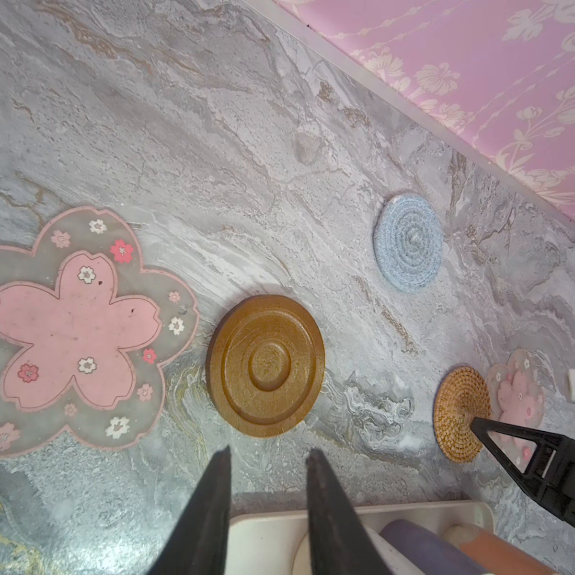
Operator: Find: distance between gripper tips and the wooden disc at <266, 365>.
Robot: approx 7.1 in
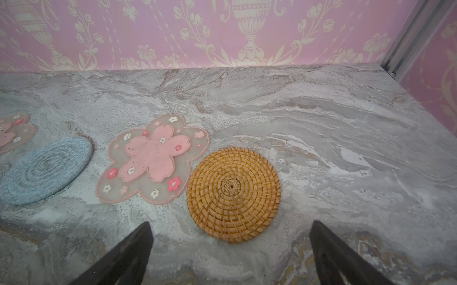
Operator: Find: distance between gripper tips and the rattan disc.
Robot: approx 3.4 in
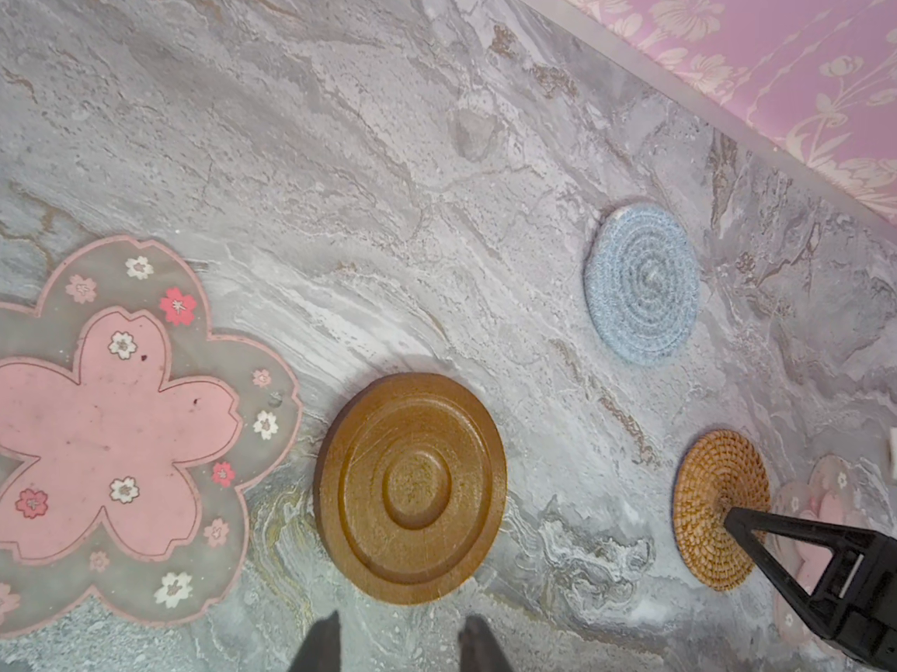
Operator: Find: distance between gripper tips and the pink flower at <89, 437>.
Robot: approx 6.9 in
